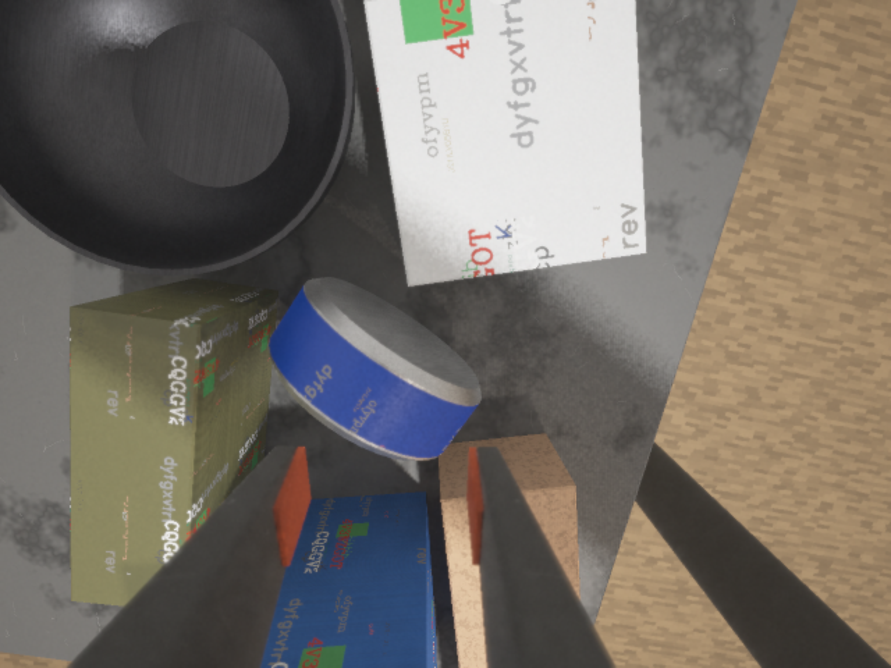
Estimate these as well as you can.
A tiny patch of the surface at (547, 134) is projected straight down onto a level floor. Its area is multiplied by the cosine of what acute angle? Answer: 0 deg
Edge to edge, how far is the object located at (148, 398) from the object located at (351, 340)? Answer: 1.1 cm
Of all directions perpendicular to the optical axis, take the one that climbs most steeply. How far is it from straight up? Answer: 77 deg
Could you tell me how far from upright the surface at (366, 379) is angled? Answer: 86 deg
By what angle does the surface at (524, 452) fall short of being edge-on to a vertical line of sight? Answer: 0 deg
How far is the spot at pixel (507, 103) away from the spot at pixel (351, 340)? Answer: 9.6 cm
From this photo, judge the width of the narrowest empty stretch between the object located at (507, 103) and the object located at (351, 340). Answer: 1.8 cm
